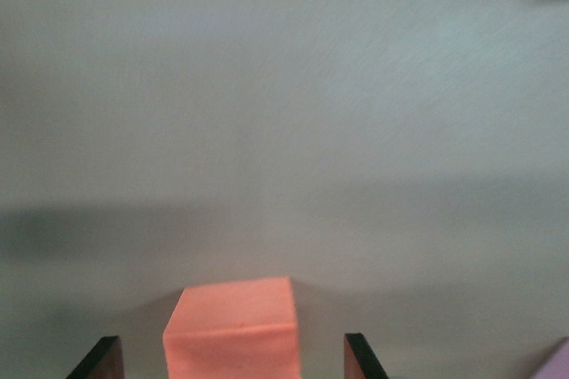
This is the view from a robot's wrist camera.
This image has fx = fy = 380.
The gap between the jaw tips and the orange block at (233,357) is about 0.008 m.
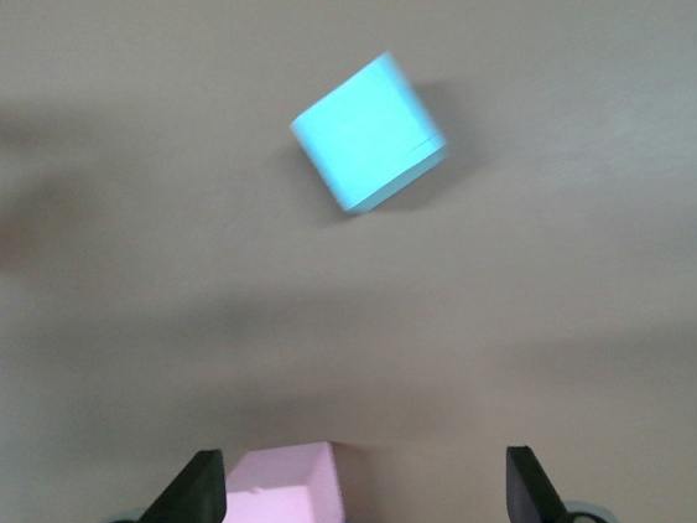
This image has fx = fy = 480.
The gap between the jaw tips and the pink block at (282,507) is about 0.140 m.
